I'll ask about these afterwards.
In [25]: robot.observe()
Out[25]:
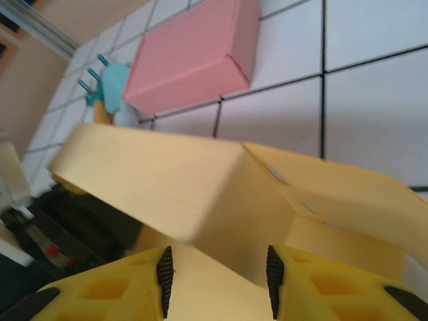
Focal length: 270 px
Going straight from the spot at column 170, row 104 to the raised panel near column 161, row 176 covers 8.3 in.
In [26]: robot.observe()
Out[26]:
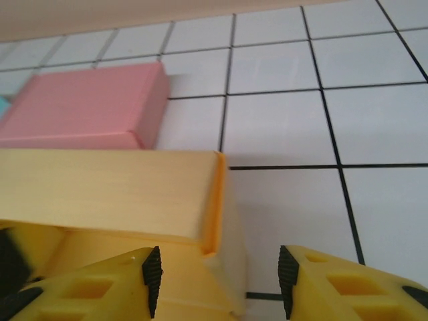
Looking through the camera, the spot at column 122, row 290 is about 2.5 in away.
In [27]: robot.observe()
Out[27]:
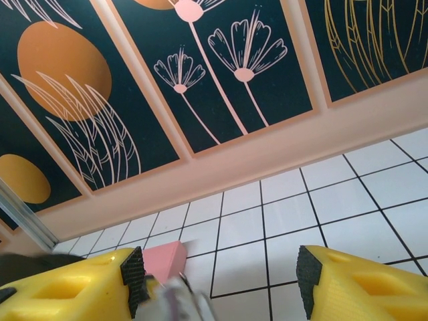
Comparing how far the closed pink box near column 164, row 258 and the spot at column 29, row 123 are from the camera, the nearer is the closed pink box near column 164, row 258.
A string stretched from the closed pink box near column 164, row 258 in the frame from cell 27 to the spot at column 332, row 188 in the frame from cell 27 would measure 14.1 in.
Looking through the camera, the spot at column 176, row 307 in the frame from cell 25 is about 7.9 in away.
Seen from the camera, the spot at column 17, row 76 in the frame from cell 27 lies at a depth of 25.3 in.
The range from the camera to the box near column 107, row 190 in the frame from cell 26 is 4.0 in.
